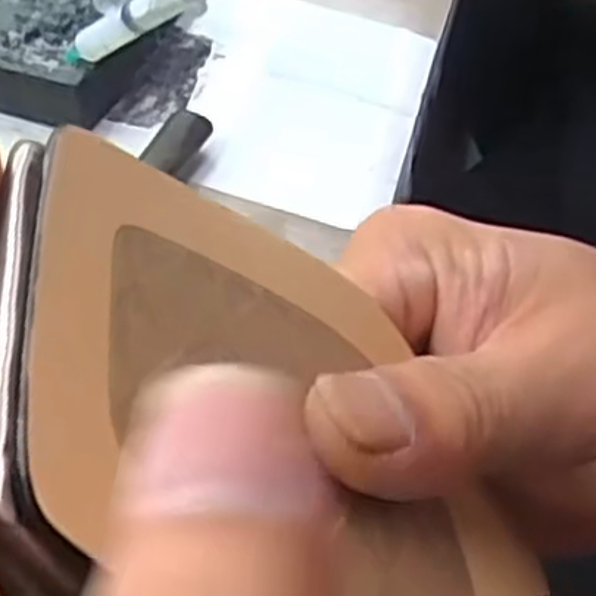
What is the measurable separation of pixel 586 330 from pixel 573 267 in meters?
0.021

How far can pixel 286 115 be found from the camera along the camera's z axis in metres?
0.529

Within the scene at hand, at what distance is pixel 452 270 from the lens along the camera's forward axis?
20.2 cm

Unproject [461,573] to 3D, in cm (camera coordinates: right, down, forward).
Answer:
(3.0, 5.0, 17.5)

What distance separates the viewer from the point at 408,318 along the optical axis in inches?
7.78

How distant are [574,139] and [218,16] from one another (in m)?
0.416

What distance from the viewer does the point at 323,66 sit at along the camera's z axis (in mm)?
557

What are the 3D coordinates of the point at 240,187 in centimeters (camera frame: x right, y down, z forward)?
(-3.0, -5.9, 50.4)

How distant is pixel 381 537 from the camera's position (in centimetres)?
16.5

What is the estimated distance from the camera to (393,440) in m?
0.158

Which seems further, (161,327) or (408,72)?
(408,72)

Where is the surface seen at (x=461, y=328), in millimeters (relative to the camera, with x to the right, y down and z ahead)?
(34, 6, 198)

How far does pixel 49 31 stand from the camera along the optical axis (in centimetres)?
51.9

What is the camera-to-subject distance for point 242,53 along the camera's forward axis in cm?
55.8

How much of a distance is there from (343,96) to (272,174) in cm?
7.0

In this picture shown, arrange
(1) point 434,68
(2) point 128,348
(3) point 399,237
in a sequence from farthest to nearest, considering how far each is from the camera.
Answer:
(1) point 434,68 > (3) point 399,237 > (2) point 128,348

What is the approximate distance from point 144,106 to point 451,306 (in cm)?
36.5

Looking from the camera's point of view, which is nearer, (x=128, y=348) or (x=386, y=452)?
(x=128, y=348)

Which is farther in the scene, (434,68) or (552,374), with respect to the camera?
(434,68)

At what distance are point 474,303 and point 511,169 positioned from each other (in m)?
0.712

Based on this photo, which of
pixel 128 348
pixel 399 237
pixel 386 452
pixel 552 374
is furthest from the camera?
pixel 399 237

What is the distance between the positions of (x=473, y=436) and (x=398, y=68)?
0.428 meters

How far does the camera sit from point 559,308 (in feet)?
0.640
